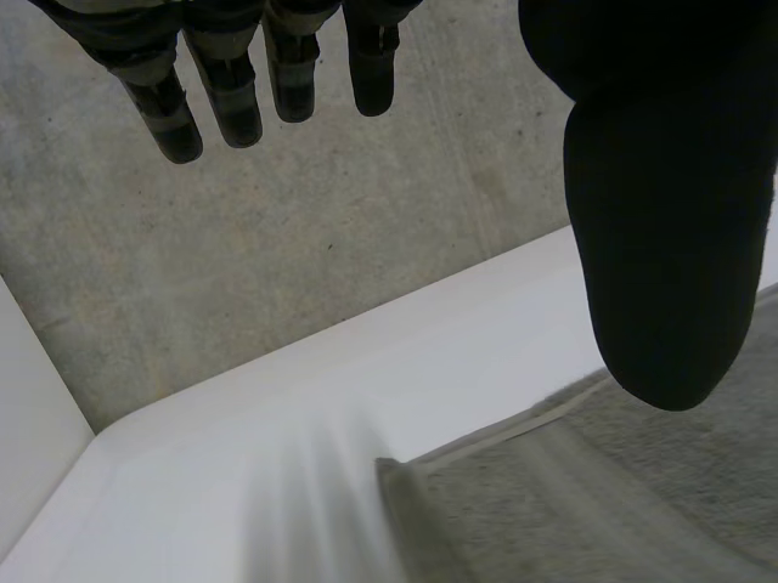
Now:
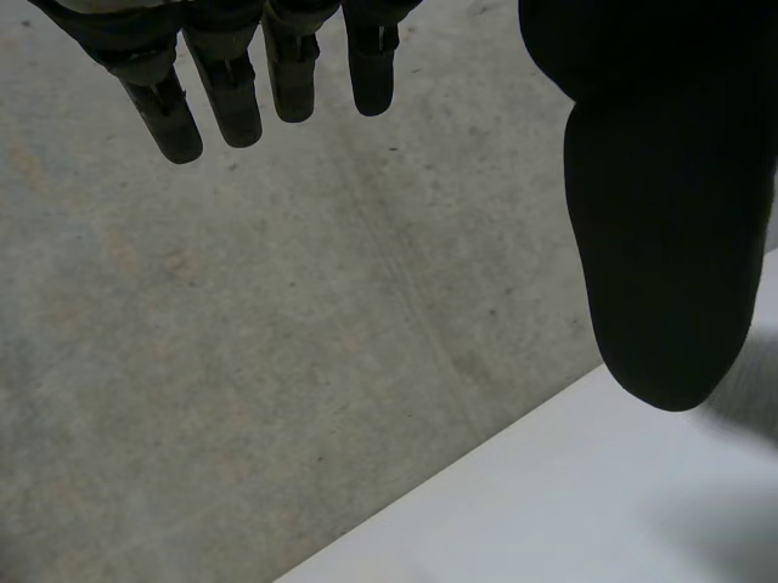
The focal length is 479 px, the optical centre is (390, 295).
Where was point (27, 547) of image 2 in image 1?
[43, 278]
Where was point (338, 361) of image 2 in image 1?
[359, 152]
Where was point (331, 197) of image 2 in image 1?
out of view
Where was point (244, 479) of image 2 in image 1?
[255, 252]
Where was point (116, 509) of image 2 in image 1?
[128, 259]
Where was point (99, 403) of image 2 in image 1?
[113, 151]
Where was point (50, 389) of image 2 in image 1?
[63, 126]
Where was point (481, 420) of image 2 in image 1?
[489, 239]
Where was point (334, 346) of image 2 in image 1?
[357, 136]
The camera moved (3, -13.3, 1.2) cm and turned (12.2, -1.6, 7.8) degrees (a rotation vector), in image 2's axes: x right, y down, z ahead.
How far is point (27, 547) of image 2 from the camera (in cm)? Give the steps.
Same point in image 1: (43, 278)
Lens distortion: small
Corrected for the turn = (43, 278) rotated by (-12.2, 1.6, -7.8) degrees = (62, 427)
Shift in y = 427 - 547 = -120 px
Pixels from centre = 427 - 295 = 132 px
Depth = (focal length * move down - pixels from centre * move ahead) / shift = (479 * (-13.3) - 132 * 1.2) / (-120) = (-6370.7 - 158.4) / (-120) = -6529.1 / (-120) = 54.4 cm
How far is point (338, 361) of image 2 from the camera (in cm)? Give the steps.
Same point in image 1: (359, 152)
Lens distortion: small
Corrected for the turn = (359, 152) rotated by (-12.2, 1.6, -7.8) degrees = (362, 262)
Shift in y = 262 - 361 = -99 px
Pixels from centre = 262 - 295 = -33 px
Depth = (focal length * move down - pixels from centre * move ahead) / shift = (479 * (-13.3) - (-33) * 1.2) / (-99) = (-6370.7 - (-39.6)) / (-99) = -6331.1 / (-99) = 64.0 cm
